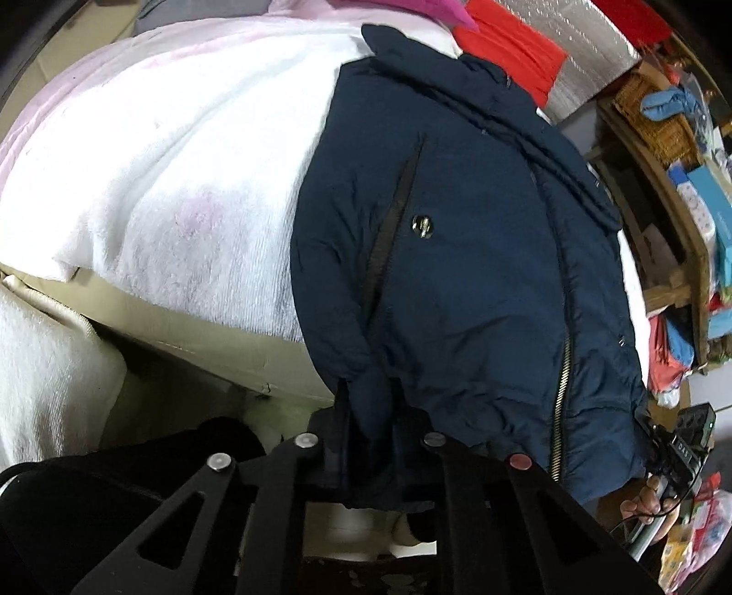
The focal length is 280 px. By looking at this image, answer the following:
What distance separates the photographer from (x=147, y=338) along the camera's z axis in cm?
12.7

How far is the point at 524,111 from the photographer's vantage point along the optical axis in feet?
0.762

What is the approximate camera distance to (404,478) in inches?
2.43

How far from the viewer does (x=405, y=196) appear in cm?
16.7

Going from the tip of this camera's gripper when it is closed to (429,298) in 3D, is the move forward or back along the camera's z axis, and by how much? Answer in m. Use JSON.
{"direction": "forward", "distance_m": 0.023}

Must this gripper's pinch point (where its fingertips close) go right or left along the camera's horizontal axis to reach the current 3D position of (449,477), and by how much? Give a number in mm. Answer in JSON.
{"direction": "right", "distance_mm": 20}

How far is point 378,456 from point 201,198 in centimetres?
15.7

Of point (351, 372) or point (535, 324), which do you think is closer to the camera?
point (351, 372)

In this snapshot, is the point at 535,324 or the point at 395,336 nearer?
the point at 395,336

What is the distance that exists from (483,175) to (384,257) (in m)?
0.119

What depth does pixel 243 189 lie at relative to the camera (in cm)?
14.0

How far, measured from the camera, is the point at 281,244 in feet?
0.470

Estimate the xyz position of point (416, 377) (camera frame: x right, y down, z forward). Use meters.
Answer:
(0.027, 0.035, 0.149)

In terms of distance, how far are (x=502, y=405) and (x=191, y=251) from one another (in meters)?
0.205

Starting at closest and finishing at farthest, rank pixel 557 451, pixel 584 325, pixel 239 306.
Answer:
1. pixel 239 306
2. pixel 557 451
3. pixel 584 325

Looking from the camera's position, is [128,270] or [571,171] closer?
[128,270]

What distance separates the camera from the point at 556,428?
0.539ft

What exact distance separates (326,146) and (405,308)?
116 mm

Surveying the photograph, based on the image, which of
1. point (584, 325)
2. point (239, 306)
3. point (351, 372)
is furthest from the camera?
point (584, 325)

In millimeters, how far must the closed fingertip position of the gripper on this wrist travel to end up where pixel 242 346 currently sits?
68

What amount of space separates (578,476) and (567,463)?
0.077 feet

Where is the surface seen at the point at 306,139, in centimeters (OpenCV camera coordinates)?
(-4.0, -11.8, 16.1)

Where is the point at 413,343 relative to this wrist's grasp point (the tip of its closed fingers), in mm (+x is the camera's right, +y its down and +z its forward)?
(26, -19, 20)

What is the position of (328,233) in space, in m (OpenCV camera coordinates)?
(-0.020, -0.042, 0.143)

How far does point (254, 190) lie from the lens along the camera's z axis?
0.143 m

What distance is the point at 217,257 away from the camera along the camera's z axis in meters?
0.131

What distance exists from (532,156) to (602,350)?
0.237 m
